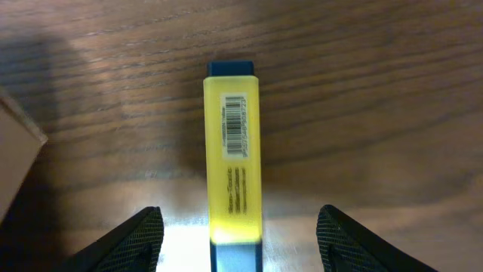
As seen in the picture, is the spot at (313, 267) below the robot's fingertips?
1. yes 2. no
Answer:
1
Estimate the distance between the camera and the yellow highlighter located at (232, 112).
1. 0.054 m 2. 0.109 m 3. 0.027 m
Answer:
2
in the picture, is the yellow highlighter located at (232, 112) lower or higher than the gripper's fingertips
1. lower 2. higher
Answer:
2
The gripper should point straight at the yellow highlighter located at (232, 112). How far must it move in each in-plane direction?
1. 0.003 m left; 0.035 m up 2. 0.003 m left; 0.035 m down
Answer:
1
